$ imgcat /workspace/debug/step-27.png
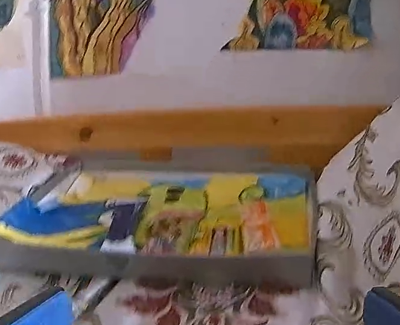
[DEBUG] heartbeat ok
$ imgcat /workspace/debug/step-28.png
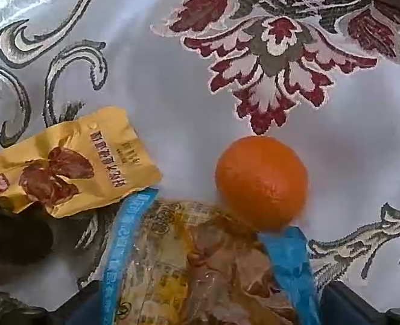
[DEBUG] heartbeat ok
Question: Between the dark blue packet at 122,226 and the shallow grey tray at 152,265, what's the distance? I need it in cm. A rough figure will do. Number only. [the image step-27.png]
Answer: 12

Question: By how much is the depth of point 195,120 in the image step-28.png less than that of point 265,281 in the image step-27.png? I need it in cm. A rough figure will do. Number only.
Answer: 20

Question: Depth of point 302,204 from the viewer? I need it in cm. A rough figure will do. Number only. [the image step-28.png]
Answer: 17

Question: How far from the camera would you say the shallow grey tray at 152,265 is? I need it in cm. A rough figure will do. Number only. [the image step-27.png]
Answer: 41

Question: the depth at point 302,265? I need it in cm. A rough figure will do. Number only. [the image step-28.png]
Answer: 14

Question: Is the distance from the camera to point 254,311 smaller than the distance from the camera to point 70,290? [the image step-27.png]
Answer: yes

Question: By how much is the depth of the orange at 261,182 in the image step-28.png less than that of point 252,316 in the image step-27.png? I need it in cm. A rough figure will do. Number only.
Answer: 20

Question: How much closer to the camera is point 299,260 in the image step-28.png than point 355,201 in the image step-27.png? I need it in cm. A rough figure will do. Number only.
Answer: 33

